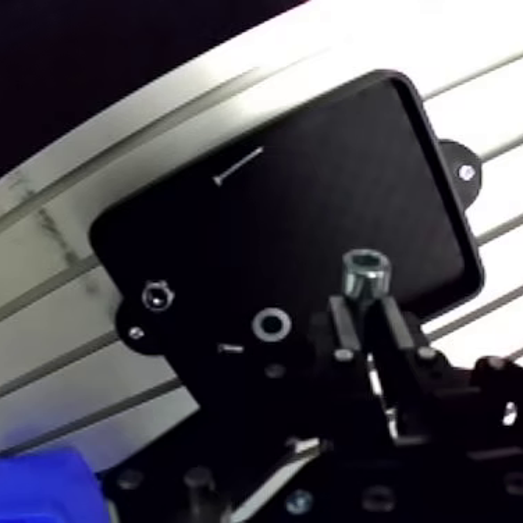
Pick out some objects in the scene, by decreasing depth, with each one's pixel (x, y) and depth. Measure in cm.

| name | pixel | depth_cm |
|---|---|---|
| metal washer | [258, 330] | 32.9 |
| small silver screw | [157, 296] | 31.4 |
| black plastic tray | [269, 217] | 30.2 |

